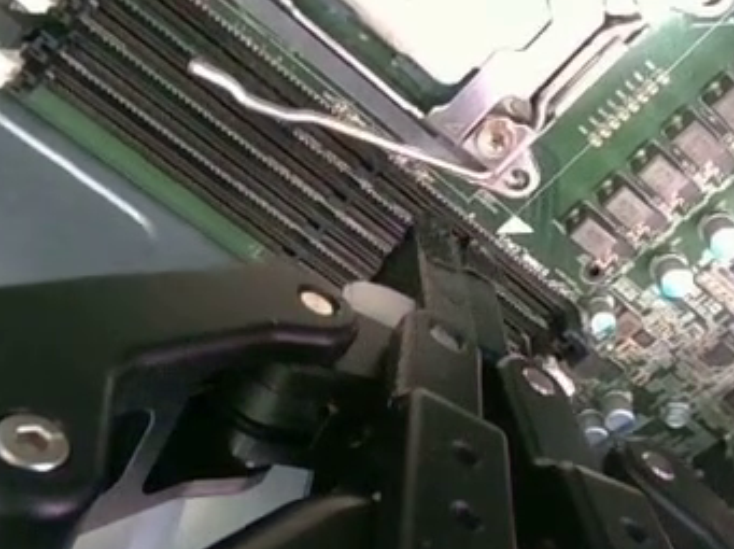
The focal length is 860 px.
Check whether the distance from the camera to the point at (63, 224) is below 50 centimeters. (Y/N)
Answer:
Y
Check whether the distance from the camera to the point at (487, 476) is below 4 centimeters. (Y/N)
Answer:
N
Check whether the distance from the camera to the point at (593, 377) is below 12 centimeters. (Y/N)
Answer:
N
Check whether the distance from the camera to the point at (265, 547) is below 3 centimeters. (Y/N)
Answer:
N
Check whether the distance from the camera to the point at (7, 46) is below 40 centimeters. (Y/N)
Answer:
Y
